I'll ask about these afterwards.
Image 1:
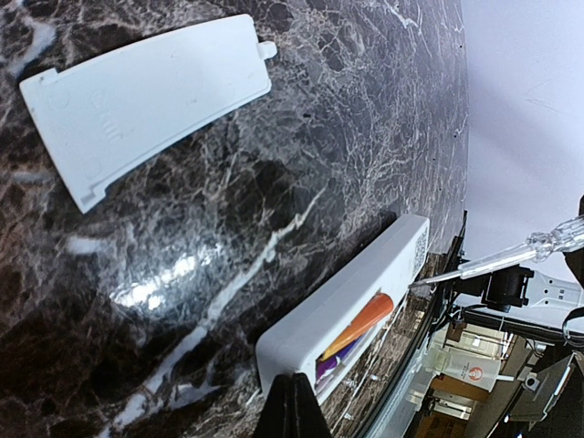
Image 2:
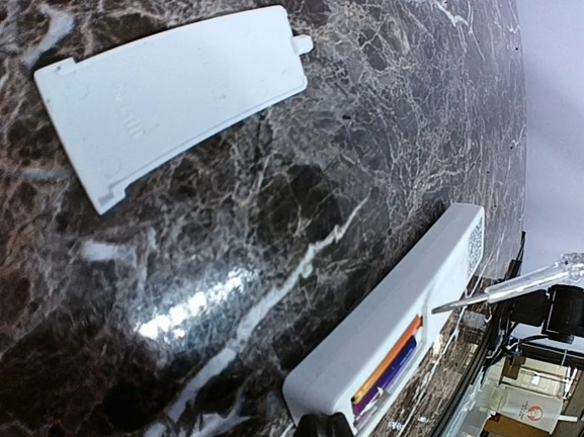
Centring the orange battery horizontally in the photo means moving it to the left.
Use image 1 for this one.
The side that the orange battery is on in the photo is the right.
